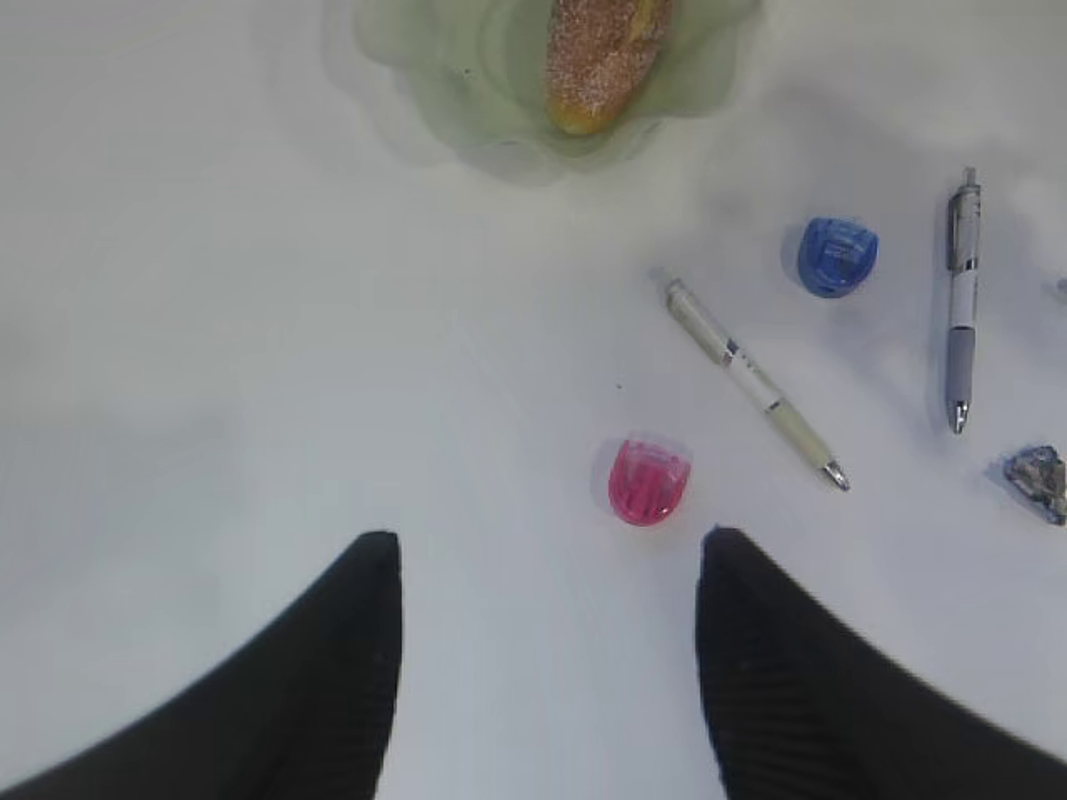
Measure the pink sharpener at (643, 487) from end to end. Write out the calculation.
Actual size ≈ 4.3 cm
Edge pixels: (629, 521), (661, 446)
Apparent size = √((661 − 629)² + (521 − 446)²) = 82 px
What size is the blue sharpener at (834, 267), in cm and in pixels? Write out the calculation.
Actual size ≈ 4.2 cm
Edge pixels: (827, 298), (846, 220)
Apparent size = √((846 − 827)² + (298 − 220)²) = 80 px
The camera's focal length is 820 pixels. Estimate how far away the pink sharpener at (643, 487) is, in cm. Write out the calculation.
Depth = focal length × actual size ÷ apparent size = 820 × 4.3 ÷ 82 = 43.0 cm
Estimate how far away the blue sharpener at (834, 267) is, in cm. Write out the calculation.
Depth = focal length × actual size ÷ apparent size = 820 × 4.2 ÷ 80 = 43.0 cm
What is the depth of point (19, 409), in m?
0.444
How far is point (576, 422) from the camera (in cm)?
43.3
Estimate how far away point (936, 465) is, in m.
0.422
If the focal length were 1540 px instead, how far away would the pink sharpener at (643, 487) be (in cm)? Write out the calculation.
Depth = focal length × actual size ÷ apparent size = 1540 × 4.3 ÷ 82 = 80.8 cm
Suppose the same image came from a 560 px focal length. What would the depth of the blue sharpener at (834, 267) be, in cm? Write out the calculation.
Depth = focal length × actual size ÷ apparent size = 560 × 4.2 ÷ 80 = 29.4 cm
